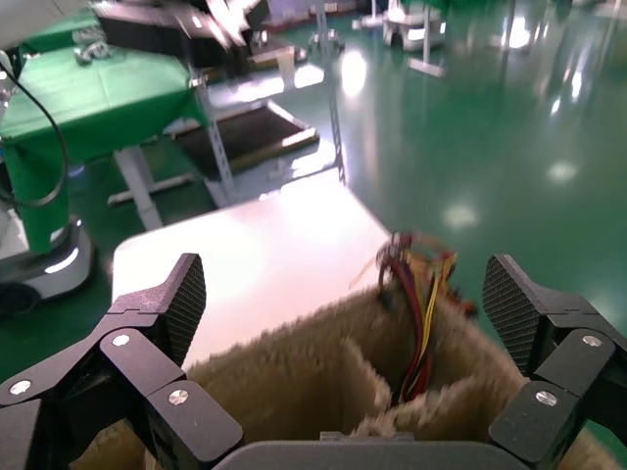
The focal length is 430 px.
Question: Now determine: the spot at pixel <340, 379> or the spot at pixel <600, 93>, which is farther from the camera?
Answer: the spot at pixel <600, 93>

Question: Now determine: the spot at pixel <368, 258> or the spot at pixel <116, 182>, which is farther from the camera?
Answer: the spot at pixel <116, 182>

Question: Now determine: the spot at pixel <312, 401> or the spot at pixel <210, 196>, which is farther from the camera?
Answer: the spot at pixel <210, 196>

